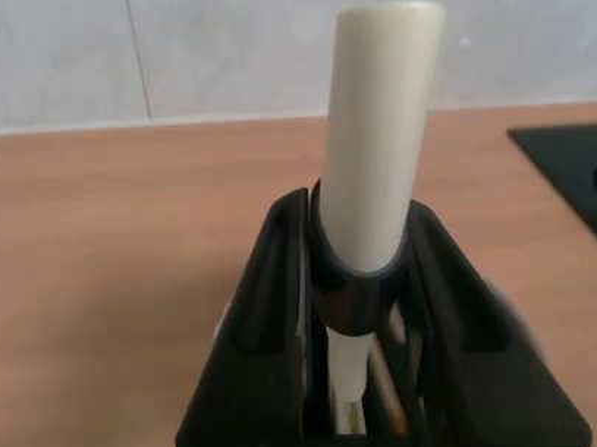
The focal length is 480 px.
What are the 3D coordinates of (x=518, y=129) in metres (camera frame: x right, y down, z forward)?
(0.323, -0.138, 0.680)

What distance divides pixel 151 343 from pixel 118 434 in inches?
2.95

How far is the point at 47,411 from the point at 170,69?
1.394 feet

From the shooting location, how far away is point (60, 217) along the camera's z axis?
1.588 ft

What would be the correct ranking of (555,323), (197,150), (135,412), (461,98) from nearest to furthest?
(135,412)
(555,323)
(197,150)
(461,98)

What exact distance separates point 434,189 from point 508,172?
119 mm

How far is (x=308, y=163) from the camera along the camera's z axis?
1.891ft

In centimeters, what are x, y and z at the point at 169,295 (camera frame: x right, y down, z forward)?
(-11.4, 6.4, 42.5)

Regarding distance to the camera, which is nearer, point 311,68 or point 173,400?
point 173,400

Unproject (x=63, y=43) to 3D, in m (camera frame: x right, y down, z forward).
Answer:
(-0.273, -0.211, 0.563)

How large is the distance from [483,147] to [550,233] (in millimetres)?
169

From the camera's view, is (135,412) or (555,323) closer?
(135,412)

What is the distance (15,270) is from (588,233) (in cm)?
60.2

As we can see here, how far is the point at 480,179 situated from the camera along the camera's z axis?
23.13 inches

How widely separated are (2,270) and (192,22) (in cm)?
34.4

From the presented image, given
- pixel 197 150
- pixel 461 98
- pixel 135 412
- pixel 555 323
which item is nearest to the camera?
pixel 135 412

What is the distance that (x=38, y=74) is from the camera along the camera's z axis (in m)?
0.585

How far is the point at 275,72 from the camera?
0.636 meters

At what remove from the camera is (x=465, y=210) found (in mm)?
543

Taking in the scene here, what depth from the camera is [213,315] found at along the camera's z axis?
41.3 centimetres

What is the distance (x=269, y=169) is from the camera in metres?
0.564

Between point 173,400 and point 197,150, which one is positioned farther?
point 197,150

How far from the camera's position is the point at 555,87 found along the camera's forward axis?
734 millimetres
